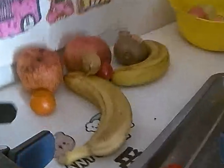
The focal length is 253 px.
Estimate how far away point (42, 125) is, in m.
0.282
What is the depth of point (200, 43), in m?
0.479
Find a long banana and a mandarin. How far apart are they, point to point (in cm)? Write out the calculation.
Long banana: at (103, 110), depth: about 28.4 cm
Mandarin: at (42, 102), depth: about 29.0 cm
Gap in the image plane: about 7.5 cm
Depth gap = 29.0 - 28.4 = 0.6 cm
Straight-line distance = sqrt(gap in the image plane^2 + depth gap^2) = sqrt(7.5^2 + 0.6^2) = 7.5 cm
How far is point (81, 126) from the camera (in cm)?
29.1
